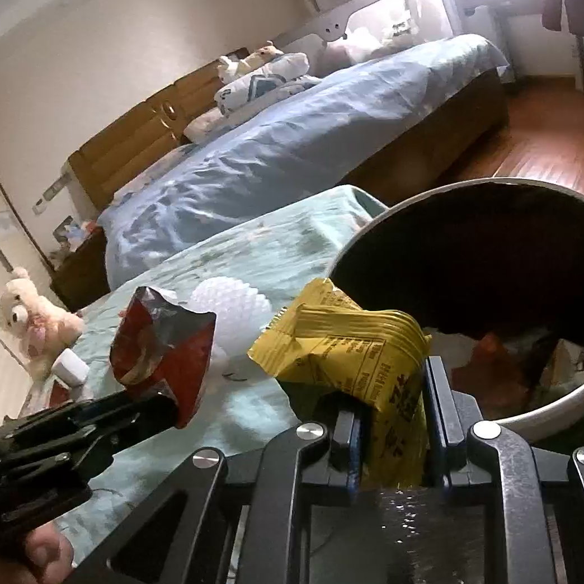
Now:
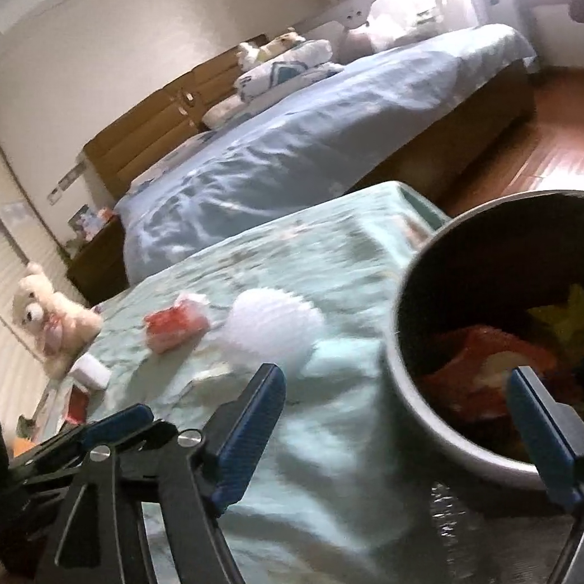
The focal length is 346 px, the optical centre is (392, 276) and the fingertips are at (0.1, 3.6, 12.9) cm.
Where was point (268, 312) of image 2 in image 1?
[221, 296]
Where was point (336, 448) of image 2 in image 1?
[273, 417]
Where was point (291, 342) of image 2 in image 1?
[240, 323]
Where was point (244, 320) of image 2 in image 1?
[199, 306]
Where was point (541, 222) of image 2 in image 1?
[476, 210]
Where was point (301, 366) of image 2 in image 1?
[249, 347]
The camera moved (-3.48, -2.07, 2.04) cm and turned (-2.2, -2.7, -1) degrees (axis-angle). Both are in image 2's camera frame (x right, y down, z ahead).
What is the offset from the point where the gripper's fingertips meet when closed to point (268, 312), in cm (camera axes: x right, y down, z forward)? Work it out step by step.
Match in image 1: (221, 296)
Lens distortion: noticeable, but triangulation still works here
Corrected for the turn = (221, 296) rotated by (2.2, 2.7, 1) degrees = (241, 280)
Parallax in y = 280 − 312 = -32 px
Pixels from centre = 280 − 276 = 4 px
Depth = (focal length × move down − pixels from centre × move ahead) ÷ parallax = (346 × (-2.07) − 4 × 2.04) ÷ (-32) = (-716.22 − 8.16) ÷ (-32) = -724.38 ÷ (-32) = 22.6 cm
Right of the camera ≈ -8.5 cm
Down from the camera ≈ 2.4 cm
Offset = (right, down, depth) − fingertips = (-8.5, 2.4, 22.6) − (0.1, 3.6, 12.9) = (-8.6, -1.2, 9.7) cm
Between the fingers? no
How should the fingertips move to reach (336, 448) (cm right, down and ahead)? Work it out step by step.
Match in image 1: (273, 417)
Lens distortion: noticeable, but triangulation still works here
Corrected for the turn = (273, 417) rotated by (2.2, 2.7, 1) degrees = (290, 398)
Parallax in y = 398 − 448 = -50 px
Pixels from centre = 398 − 276 = 122 px
Depth = (focal length × move down − pixels from centre × move ahead) ÷ parallax = (346 × (-2.07) − 122 × 2.04) ÷ (-50) = (-716.22 − 248.88) ÷ (-50) = -965.1 ÷ (-50) = 19.3 cm
Right of the camera ≈ -3.4 cm
Down from the camera ≈ 10.6 cm
Offset = (right, down, depth) − fingertips = (-3.4, 10.6, 19.3) − (0.1, 3.6, 12.9) = (-3.5, 7.0, 6.4) cm
Between the fingers? no
